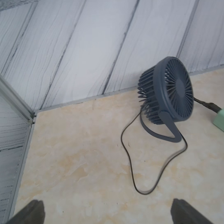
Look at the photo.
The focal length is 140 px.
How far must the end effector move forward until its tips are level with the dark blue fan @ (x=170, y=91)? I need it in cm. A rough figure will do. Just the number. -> 20
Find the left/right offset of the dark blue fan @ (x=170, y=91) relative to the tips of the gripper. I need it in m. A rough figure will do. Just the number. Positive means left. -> -0.13
